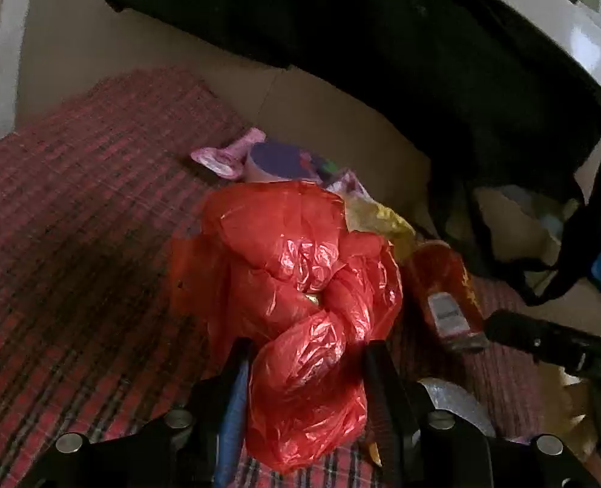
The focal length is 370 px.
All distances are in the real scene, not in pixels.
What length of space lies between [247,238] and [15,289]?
0.560 feet

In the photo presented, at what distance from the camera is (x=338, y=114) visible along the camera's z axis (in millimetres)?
420

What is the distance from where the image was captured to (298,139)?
44.9 cm

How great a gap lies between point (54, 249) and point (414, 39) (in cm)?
36.6

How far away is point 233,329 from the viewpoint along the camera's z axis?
0.12m

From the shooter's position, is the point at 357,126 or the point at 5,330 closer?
the point at 5,330

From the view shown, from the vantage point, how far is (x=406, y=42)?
1.066 ft

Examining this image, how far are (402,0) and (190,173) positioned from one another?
0.901 ft

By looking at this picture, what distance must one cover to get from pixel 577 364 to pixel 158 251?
284 mm

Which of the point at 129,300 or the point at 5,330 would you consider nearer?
the point at 5,330

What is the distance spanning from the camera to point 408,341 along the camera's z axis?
298 millimetres

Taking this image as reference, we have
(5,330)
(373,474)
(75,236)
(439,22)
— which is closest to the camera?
(5,330)

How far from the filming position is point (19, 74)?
1.627 feet

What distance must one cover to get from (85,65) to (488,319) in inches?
24.19

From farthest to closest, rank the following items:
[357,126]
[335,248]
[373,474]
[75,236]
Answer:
1. [357,126]
2. [75,236]
3. [373,474]
4. [335,248]

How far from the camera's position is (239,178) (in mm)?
347

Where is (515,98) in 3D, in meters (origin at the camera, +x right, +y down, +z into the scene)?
(0.224, -0.154, 0.322)

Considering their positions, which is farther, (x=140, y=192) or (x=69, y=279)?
(x=140, y=192)

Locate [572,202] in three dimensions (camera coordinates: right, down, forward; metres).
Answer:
(0.346, -0.055, 0.380)

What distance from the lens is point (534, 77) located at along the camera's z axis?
309mm

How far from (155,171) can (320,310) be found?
252mm

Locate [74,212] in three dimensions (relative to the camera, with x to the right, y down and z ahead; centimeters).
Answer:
(-16.7, -2.4, 23.8)

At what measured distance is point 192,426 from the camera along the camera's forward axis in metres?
0.07
